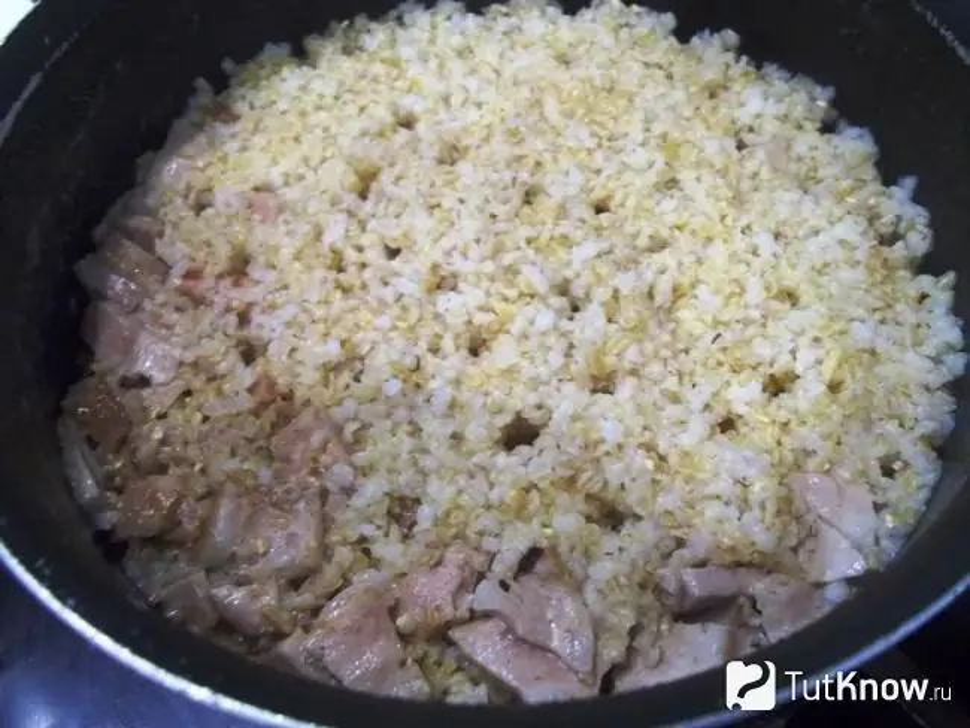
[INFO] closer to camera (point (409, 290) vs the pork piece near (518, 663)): pork piece near (518, 663)
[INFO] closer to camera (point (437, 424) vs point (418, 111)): point (437, 424)
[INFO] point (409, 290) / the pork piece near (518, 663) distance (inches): 4.9
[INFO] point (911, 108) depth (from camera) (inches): 19.1
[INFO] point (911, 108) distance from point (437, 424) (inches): 6.7
